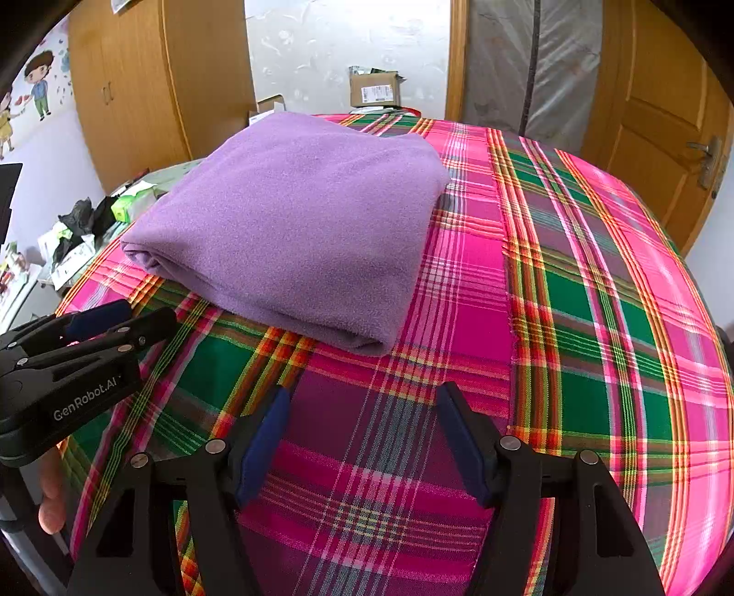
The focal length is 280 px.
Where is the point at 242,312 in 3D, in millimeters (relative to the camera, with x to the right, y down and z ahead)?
(-70, -2, 150)

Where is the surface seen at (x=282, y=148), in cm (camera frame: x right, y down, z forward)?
(-6.8, -13.5, 19.4)

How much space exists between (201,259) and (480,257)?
0.17 m

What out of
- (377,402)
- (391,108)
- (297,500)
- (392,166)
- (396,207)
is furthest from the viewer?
(391,108)

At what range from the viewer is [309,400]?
0.13 meters

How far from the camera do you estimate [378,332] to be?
0.12 m

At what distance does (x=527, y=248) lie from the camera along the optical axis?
0.18 meters

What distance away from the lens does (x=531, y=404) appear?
114 mm

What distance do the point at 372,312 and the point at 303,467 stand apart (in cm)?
7.4

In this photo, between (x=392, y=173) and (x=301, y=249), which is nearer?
(x=301, y=249)

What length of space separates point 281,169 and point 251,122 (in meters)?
1.33

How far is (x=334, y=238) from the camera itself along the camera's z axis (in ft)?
0.45

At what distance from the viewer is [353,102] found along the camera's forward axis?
0.94 m

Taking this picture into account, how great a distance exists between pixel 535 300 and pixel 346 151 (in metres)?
0.17

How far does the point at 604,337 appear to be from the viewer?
133 mm

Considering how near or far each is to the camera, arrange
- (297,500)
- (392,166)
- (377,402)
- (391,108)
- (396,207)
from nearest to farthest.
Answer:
(297,500) < (377,402) < (396,207) < (392,166) < (391,108)

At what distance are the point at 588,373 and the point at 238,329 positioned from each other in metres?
0.20

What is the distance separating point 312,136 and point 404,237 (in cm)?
14.4

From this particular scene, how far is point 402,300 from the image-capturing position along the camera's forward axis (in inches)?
4.94

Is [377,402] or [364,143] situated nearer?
[377,402]

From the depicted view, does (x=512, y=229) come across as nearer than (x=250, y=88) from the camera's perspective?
Yes

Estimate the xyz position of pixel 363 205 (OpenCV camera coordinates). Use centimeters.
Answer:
(-0.2, -6.1, 14.9)

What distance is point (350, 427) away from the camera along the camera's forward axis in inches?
4.61
